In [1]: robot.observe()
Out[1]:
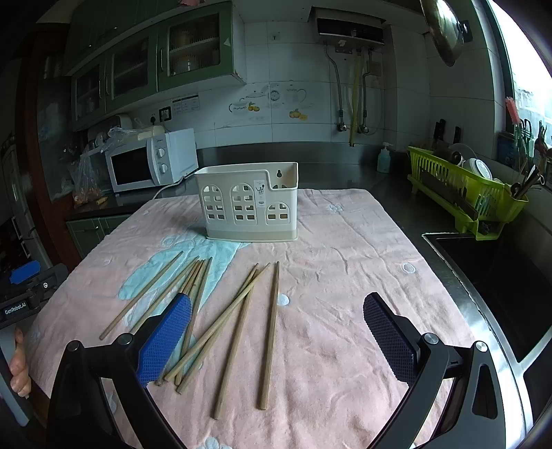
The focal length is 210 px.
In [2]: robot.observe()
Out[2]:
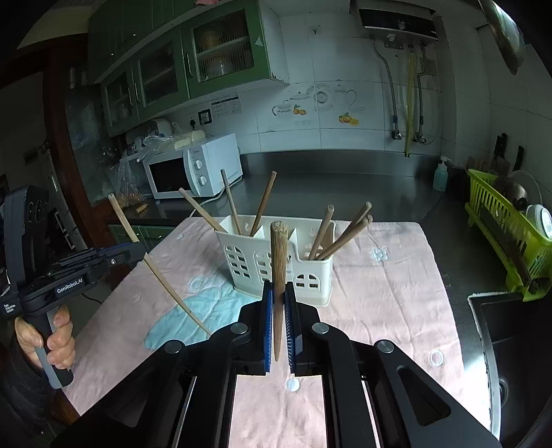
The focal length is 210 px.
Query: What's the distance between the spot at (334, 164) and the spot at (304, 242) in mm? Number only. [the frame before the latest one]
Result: 841
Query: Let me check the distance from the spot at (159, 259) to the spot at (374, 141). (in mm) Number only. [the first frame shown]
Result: 1203
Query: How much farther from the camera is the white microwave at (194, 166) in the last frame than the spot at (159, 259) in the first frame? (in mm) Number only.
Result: 461
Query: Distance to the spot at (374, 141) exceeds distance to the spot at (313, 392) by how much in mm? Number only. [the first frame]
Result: 878
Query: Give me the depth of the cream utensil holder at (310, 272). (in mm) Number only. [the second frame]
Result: 322
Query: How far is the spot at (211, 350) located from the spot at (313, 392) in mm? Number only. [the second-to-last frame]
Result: 128
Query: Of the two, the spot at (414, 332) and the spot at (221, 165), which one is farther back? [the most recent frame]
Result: spot at (221, 165)
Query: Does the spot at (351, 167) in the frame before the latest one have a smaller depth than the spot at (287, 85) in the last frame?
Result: No.
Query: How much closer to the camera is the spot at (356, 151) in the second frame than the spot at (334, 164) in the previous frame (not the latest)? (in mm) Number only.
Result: 161
